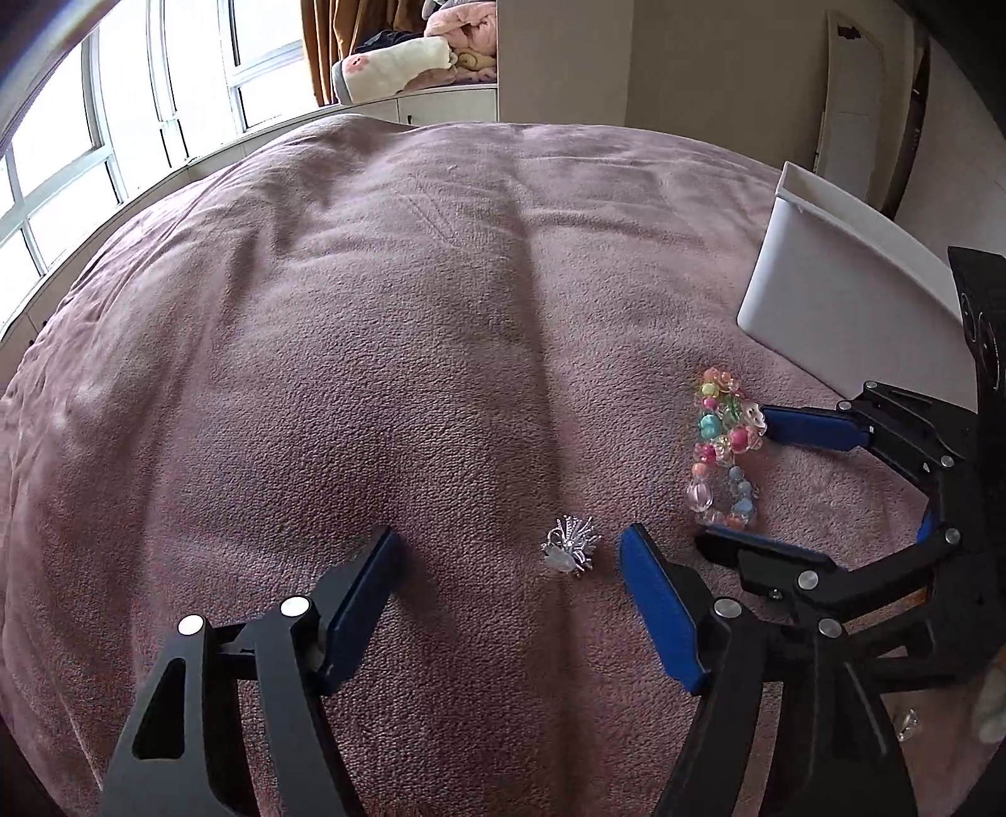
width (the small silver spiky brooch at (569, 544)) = 0.6 inches
